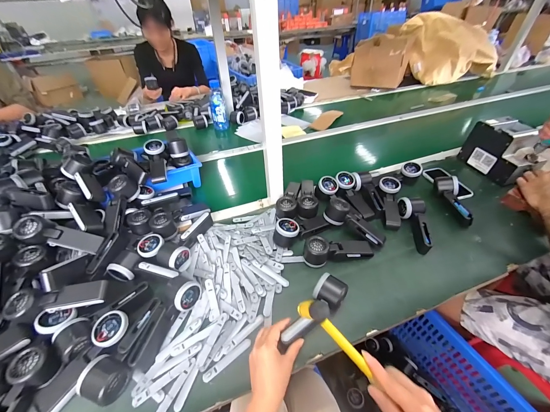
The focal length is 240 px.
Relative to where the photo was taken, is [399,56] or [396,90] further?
[396,90]

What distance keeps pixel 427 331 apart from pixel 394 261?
50.9cm

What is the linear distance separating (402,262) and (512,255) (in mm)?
300

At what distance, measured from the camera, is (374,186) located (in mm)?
731

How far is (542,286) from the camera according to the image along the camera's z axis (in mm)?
782

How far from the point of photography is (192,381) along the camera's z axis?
0.402 meters

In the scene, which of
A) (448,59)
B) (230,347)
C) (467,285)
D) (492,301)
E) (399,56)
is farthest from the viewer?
(448,59)

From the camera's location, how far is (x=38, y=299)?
44.2 cm

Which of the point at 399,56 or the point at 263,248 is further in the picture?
the point at 399,56

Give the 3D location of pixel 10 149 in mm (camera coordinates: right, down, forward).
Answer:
(-1055, -227, 946)

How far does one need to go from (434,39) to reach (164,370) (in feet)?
6.923

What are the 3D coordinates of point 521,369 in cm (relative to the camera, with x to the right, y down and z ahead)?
(71.1, 47.2, 68.4)

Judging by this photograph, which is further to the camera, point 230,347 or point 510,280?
point 510,280

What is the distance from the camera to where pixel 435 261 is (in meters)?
0.561

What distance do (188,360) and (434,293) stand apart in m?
0.508

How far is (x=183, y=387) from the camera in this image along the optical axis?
0.397m

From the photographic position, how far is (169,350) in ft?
1.431

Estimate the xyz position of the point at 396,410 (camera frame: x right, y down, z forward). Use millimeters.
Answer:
(151, 254, 294)

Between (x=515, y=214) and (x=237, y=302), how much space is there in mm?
797

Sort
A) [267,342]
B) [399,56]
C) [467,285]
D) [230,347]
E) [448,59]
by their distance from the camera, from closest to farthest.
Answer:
[267,342] < [230,347] < [467,285] < [399,56] < [448,59]

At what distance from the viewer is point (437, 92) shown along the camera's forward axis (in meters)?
1.497

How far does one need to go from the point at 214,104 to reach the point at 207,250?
2.437 feet

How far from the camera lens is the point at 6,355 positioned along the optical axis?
1.356 ft
